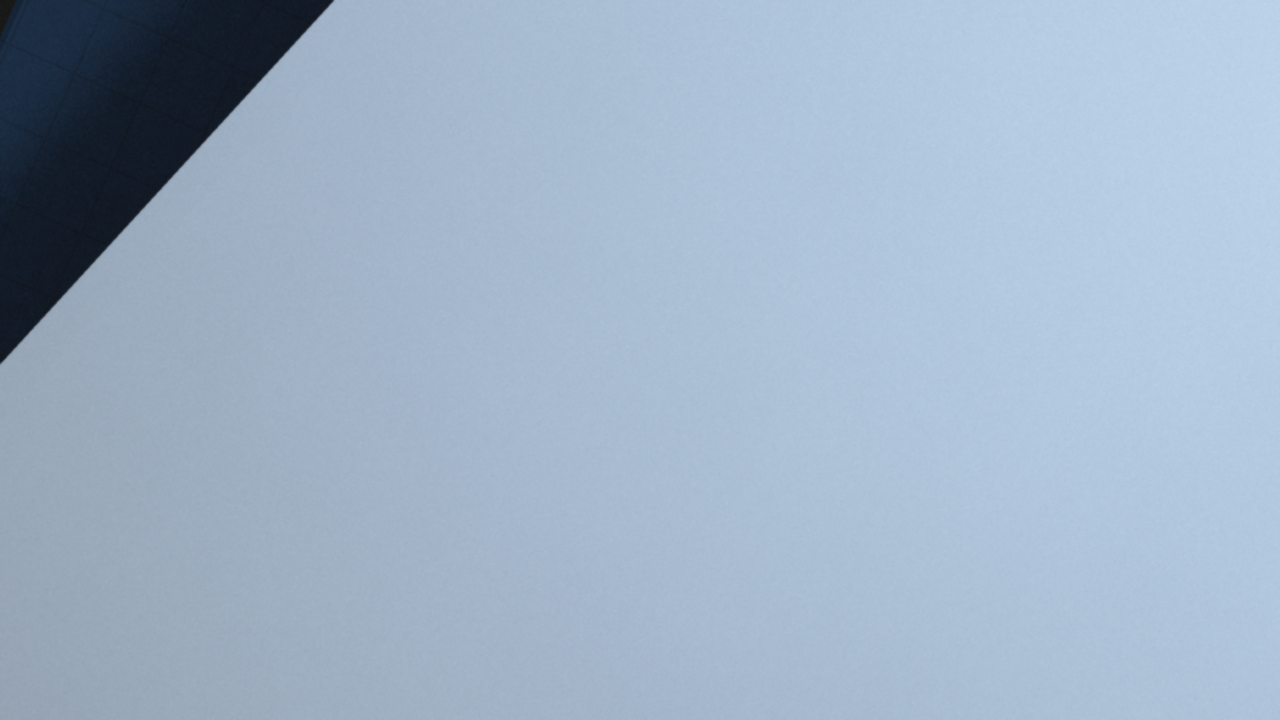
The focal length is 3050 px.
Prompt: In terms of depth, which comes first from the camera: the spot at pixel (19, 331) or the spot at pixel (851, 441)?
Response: The spot at pixel (851, 441) is closest.

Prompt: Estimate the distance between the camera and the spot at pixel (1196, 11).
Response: Around 322 millimeters.

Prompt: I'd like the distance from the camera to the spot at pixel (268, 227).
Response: That's 323 millimeters.

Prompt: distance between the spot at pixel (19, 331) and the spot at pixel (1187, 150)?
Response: Close to 490 millimeters.

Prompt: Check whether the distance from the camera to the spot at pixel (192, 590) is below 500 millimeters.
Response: yes

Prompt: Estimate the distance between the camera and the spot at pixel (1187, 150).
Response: It's about 323 millimeters away.

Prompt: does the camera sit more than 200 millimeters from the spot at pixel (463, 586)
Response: yes

